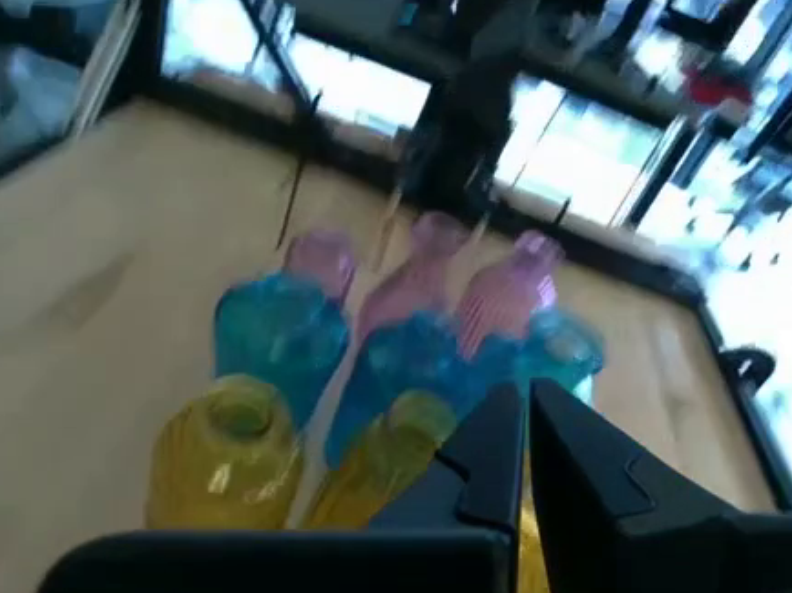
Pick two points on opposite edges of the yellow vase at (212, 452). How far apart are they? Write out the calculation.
True span ≈ 5.6 cm
Edge pixels: (154, 452), (300, 452)
Apparent span = 300 − 154 = 146 px
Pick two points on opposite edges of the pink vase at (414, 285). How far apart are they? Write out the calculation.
True span ≈ 4.4 cm
Edge pixels: (394, 272), (447, 306)
Apparent span = √((447 − 394)² + (306 − 272)²) = 63 px
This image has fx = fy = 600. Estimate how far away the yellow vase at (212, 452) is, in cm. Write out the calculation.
Distance = focal length × true span ÷ apparent span = 600 × 5.6 ÷ 146 = 23.0 cm
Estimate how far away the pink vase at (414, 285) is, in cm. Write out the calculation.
Distance = focal length × true span ÷ apparent span = 600 × 4.4 ÷ 63 = 41.9 cm
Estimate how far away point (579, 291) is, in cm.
71.9
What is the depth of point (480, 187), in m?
0.716
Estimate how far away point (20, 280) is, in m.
0.415
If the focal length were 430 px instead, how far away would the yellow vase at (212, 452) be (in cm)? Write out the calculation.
Distance = focal length × true span ÷ apparent span = 430 × 5.6 ÷ 146 = 16.5 cm
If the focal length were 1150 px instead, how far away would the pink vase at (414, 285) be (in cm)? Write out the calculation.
Distance = focal length × true span ÷ apparent span = 1150 × 4.4 ÷ 63 = 80.3 cm
